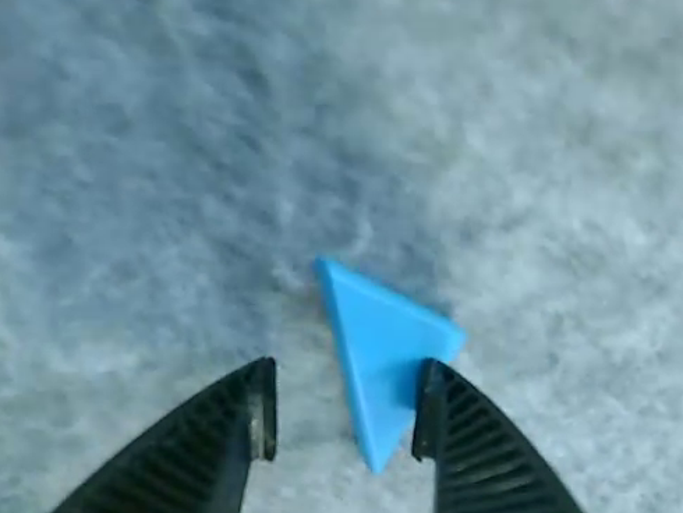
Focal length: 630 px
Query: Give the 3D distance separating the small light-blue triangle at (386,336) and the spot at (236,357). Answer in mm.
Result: 27 mm
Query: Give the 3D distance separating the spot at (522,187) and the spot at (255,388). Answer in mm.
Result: 57 mm
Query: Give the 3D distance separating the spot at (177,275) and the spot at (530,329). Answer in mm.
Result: 63 mm
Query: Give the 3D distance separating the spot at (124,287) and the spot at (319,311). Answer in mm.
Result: 33 mm
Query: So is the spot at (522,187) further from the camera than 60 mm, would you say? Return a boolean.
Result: true
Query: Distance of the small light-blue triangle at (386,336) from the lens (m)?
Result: 0.108 m
